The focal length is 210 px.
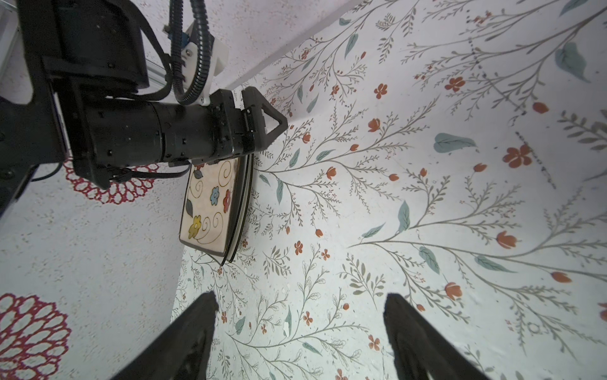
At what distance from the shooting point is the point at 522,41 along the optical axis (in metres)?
0.175

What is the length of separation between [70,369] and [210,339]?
24.74 inches

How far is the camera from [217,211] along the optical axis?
0.389 metres

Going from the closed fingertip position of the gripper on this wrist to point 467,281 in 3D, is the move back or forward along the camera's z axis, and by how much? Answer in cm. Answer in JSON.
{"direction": "forward", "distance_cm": 7.5}

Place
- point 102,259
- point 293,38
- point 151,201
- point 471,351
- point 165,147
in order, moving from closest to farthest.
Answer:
point 471,351, point 165,147, point 293,38, point 102,259, point 151,201

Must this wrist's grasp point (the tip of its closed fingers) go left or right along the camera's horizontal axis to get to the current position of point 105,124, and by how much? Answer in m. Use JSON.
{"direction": "left", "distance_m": 0.149}

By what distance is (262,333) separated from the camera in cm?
30.5

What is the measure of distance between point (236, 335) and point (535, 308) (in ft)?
1.189

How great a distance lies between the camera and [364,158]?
0.821 feet

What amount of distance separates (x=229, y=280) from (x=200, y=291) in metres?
0.115

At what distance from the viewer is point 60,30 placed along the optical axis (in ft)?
0.481

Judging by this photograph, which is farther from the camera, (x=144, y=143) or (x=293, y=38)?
(x=293, y=38)

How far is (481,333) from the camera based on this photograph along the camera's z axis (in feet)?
0.519

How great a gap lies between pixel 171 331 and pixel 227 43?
20.54 inches

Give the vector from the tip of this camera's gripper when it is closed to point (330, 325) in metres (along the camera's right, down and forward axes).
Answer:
(0.033, 0.097, 0.145)

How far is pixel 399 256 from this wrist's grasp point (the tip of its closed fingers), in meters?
0.147

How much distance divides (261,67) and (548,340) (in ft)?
1.742

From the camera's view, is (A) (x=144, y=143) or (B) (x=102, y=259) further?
(B) (x=102, y=259)

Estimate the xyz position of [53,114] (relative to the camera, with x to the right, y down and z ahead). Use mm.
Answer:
(-158, -42, 135)

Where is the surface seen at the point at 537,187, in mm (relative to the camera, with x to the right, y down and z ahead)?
(170, 2, 153)

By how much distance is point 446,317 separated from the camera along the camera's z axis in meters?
0.173

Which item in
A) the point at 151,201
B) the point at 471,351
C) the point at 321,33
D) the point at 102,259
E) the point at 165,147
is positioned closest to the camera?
the point at 471,351

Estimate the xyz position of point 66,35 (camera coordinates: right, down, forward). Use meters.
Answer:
(-0.164, -0.098, 0.148)

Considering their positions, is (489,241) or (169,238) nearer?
(489,241)

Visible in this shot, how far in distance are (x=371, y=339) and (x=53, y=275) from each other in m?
0.608

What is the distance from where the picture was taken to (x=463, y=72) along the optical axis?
19.9 cm

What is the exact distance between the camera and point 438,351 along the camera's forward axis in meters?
0.062
